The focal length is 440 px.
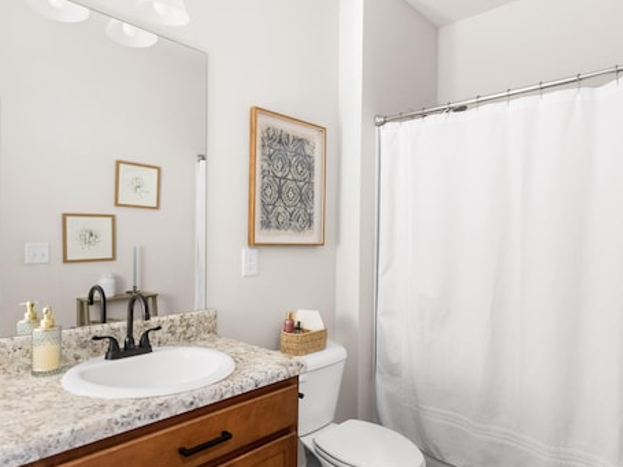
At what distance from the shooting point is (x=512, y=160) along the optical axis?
1.82 meters

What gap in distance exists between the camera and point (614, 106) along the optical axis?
1560mm

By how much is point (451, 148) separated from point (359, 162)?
45cm

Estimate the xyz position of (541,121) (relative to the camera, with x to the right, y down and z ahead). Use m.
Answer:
(0.93, -0.45, 1.74)

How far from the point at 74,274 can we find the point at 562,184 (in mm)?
1774

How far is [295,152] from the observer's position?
2.05 meters

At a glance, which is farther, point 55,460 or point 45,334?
point 45,334

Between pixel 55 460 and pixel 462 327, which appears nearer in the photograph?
pixel 55 460

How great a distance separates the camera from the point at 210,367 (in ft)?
4.62

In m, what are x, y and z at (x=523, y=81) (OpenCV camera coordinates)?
(1.17, -0.84, 2.38)

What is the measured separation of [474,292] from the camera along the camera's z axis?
75.8 inches

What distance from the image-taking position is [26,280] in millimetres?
1342

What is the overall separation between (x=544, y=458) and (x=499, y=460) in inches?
7.8

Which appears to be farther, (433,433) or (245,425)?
(433,433)

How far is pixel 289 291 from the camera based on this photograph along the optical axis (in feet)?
6.85

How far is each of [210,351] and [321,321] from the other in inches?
25.7

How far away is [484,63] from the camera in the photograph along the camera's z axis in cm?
251

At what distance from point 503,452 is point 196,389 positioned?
4.70 ft

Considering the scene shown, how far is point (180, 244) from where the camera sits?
1684 mm

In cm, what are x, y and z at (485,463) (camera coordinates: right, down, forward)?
(76, 100, 191)

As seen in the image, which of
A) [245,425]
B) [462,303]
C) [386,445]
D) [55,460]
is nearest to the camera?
[55,460]

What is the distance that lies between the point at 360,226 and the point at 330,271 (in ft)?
0.93

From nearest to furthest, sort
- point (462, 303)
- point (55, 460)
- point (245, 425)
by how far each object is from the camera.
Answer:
point (55, 460) → point (245, 425) → point (462, 303)
